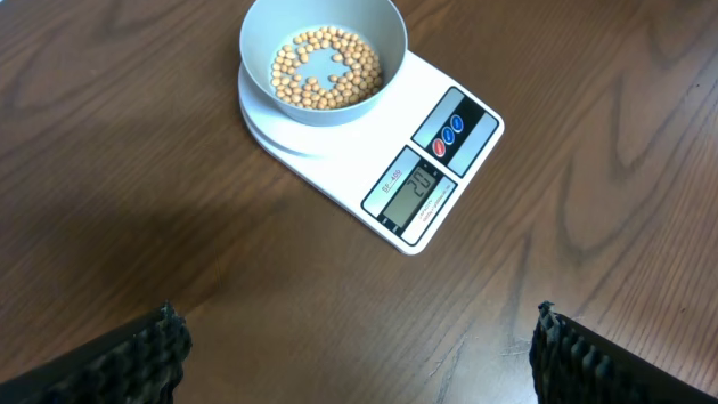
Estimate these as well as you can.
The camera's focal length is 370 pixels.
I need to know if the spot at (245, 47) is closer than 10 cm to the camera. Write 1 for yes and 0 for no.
0
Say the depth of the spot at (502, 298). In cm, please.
Its depth is about 30.2 cm.
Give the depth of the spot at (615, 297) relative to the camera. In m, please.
The spot at (615, 297) sits about 0.306 m away.
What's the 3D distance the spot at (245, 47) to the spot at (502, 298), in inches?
Roughly 10.9 in in a straight line.
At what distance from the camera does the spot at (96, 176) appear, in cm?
31.7 cm.
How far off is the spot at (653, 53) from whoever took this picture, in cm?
It's 37.7 cm away.
